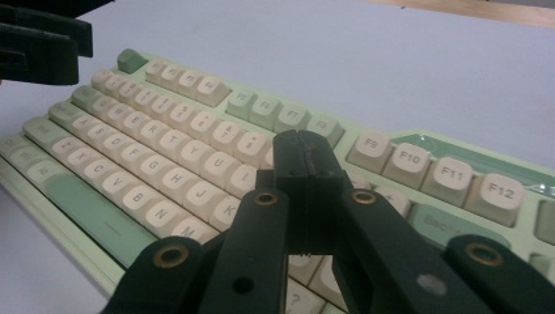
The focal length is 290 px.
the camera and the point at (90, 69) more than 60 cm apart? Answer yes or no. no
Guess how far the point at (411, 68) is from the lens. In centimeters, please. Leave out the unit. 24.0
camera distance: the point at (98, 152) less than the point at (314, 264)? Answer yes or no. no
Is the point at (66, 41) at a shallower depth than the point at (96, 190)? Answer yes or no. yes
Along the viewing direction, how far away is the point at (533, 291) (centimeters)? Leave out the unit. 4.7
Please give distance of the point at (411, 68) from the point at (90, 69). In centimeters, please. Leave out the unit. 31.6
How far would I have to move to get from the point at (98, 152) to the point at (96, 190) in a straight line (centimeters)? Leave out the unit. 3.1
